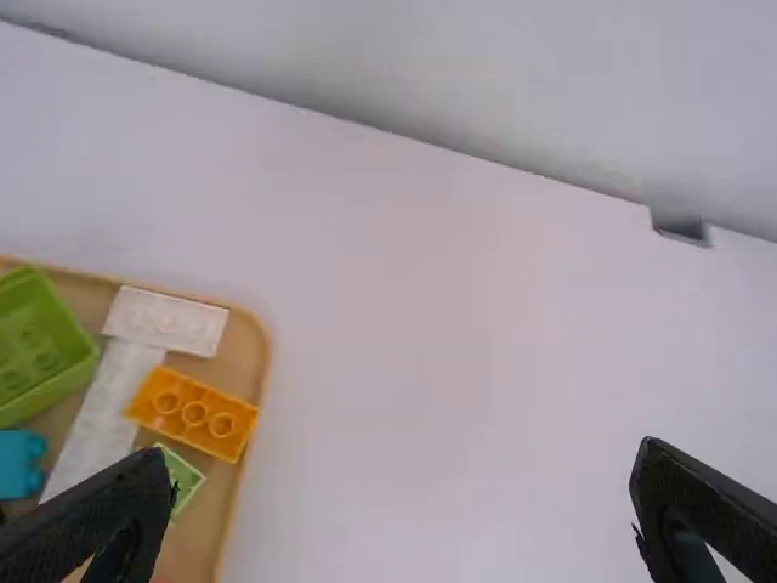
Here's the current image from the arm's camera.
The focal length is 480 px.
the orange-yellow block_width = 31 mm
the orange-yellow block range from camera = 262 mm
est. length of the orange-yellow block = 64 mm
